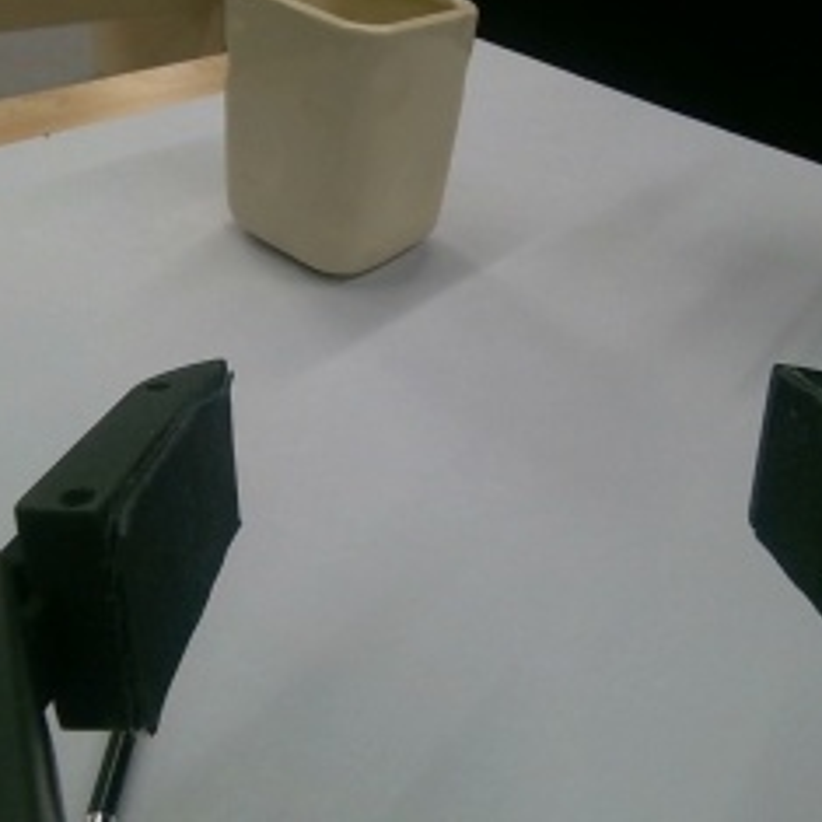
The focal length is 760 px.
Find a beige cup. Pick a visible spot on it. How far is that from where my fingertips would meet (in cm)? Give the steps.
Where the fingertips would meet: at (487, 416), depth ≈ 11.2 cm
Beige cup: at (351, 50), depth ≈ 27.1 cm
Forward = object depth − fingertip depth = 27.1 − 11.2 = 15.9 cm
Right of the fingertips ≈ -3.4 cm
Down from the fingertips ≈ -12.8 cm
Total distance = √(forward² + right² + down²) = √(15.9² + (-3.4)² + (-12.8)²) = 20.7 cm
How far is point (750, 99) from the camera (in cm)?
67.6
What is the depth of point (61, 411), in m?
0.256
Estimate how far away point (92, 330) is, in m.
0.290
